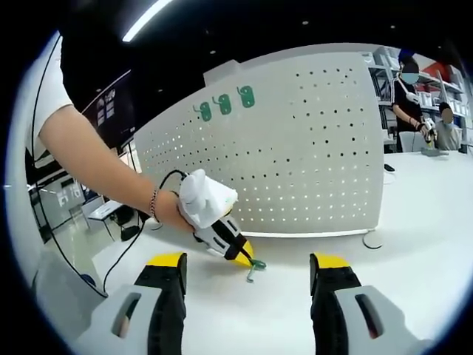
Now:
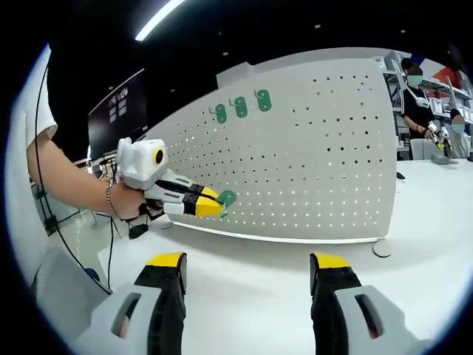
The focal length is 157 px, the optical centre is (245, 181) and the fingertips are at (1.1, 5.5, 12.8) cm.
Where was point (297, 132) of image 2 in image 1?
[282, 127]
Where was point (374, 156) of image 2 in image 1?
[360, 148]
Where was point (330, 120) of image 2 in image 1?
[314, 113]
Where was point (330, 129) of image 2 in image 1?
[315, 122]
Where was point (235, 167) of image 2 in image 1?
[221, 164]
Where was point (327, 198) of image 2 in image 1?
[314, 191]
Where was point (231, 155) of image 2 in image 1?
[217, 153]
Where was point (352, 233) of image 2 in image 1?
[341, 225]
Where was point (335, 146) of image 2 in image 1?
[319, 140]
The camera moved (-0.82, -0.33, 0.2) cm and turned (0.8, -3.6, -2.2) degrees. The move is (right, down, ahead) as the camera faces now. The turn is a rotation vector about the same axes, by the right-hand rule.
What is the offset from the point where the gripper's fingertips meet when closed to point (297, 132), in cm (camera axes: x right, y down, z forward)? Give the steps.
In image 1: (282, 127)
Lens distortion: small
Corrected for the turn = (282, 127) rotated by (-0.8, 3.6, 2.2) degrees = (294, 130)
Shift in x = 294 − 297 = -3 px, too small to triangulate
Depth by eye ≈ 26.5 cm
Right of the camera ≈ 9.4 cm
Down from the camera ≈ -8.9 cm
Offset = (right, down, depth) − fingertips = (9.4, -8.9, 26.5) − (1.1, 5.5, 12.8) = (8.3, -14.4, 13.7) cm
Would closing now pinch that exact spot? no
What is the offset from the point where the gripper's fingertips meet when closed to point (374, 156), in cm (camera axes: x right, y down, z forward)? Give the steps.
In image 1: (360, 148)
Lens distortion: too large to triangulate
Depth by eye ≈ 20.7 cm
Right of the camera ≈ 23.0 cm
Down from the camera ≈ -4.5 cm
Offset = (right, down, depth) − fingertips = (23.0, -4.5, 20.7) − (1.1, 5.5, 12.8) = (21.9, -10.0, 7.9) cm
Would closing now pinch that exact spot? no
